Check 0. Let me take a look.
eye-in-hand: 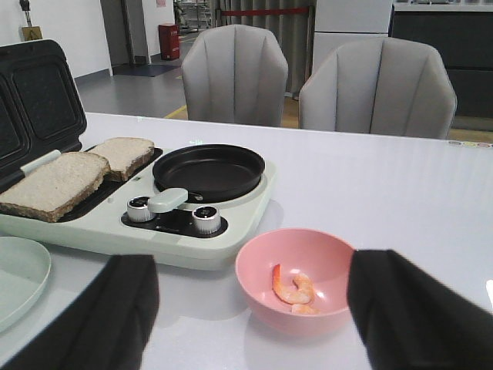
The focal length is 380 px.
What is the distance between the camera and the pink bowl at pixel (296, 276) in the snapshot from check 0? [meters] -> 0.423 m
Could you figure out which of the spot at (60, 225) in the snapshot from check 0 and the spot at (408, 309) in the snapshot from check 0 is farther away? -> The spot at (60, 225) in the snapshot from check 0
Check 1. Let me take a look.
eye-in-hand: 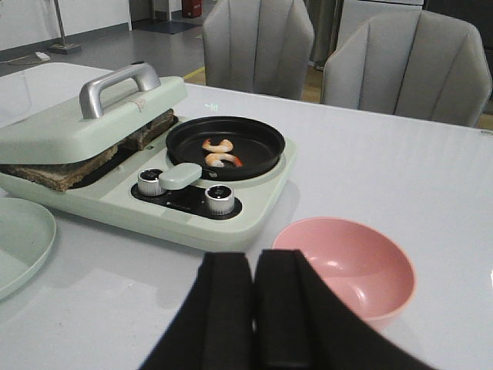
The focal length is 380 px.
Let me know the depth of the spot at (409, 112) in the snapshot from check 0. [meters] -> 1.242 m
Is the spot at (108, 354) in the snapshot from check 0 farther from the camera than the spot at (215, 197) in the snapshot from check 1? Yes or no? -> No
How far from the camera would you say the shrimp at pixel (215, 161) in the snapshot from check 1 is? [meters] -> 0.491 m
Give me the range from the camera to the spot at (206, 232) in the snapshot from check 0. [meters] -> 0.429 m
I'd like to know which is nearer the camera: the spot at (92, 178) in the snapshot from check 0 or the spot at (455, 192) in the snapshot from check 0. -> The spot at (92, 178) in the snapshot from check 0
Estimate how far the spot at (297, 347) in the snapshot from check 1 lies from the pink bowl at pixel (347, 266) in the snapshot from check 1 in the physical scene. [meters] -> 0.343 m
